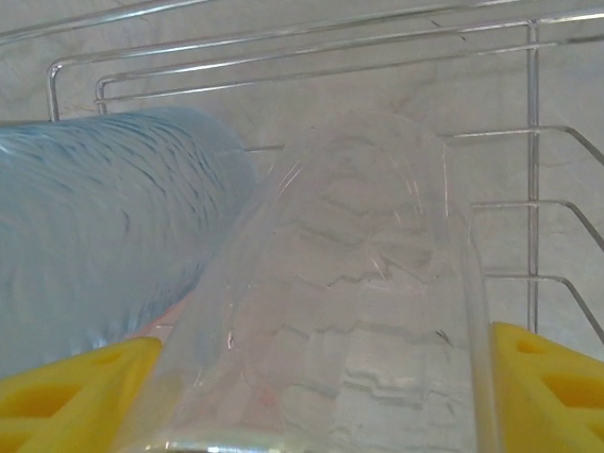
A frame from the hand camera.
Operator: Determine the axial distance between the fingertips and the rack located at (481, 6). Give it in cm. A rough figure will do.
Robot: Estimated 13 centimetres.
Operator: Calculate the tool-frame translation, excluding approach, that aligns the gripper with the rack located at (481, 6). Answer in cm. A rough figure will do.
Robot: You'd move 8 centimetres to the right and 7 centimetres up.
